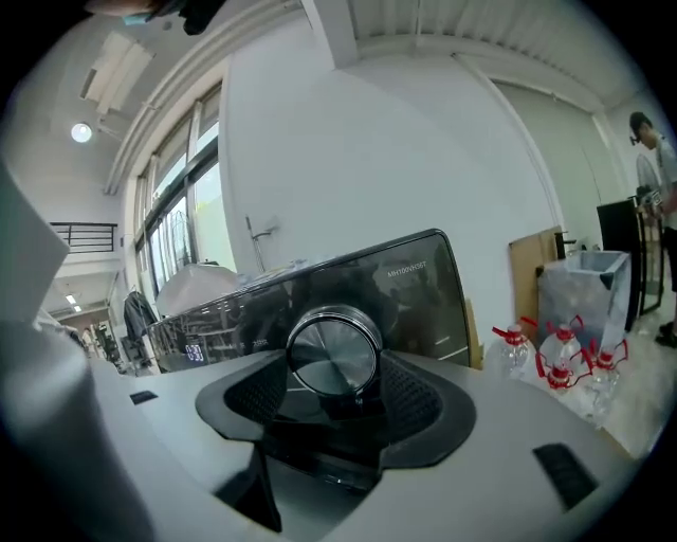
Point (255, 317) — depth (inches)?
Approx. 4.8 in

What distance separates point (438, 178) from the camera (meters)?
Approx. 0.719 m

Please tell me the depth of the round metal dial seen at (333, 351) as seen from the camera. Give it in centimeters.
Approx. 8.8 cm

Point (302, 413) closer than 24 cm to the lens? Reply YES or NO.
YES

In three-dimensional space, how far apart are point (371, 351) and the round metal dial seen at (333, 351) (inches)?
Approx. 0.9 in

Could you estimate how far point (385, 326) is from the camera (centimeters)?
Approx. 9.9 cm

